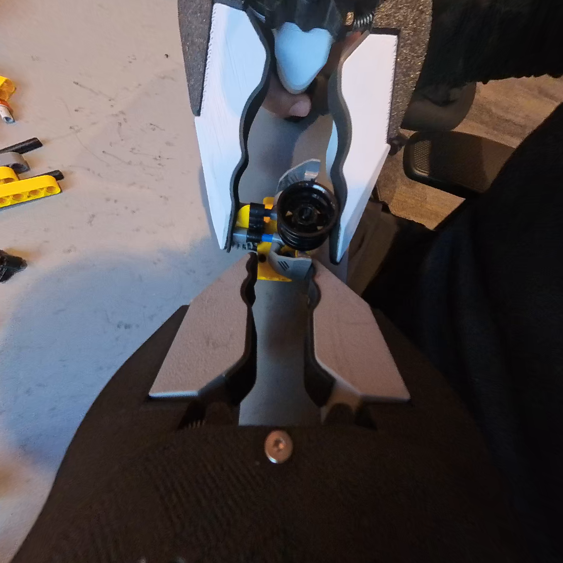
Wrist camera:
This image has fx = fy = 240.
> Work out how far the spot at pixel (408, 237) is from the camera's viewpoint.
I'd say 30.7 centimetres.
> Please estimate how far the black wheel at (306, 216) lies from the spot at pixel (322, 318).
My estimate is 5.9 centimetres.
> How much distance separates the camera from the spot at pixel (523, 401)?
Roughly 12.2 centimetres.
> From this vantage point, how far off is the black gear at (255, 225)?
Close to 13.3 centimetres.
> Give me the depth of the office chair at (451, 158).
Around 29.2 centimetres.
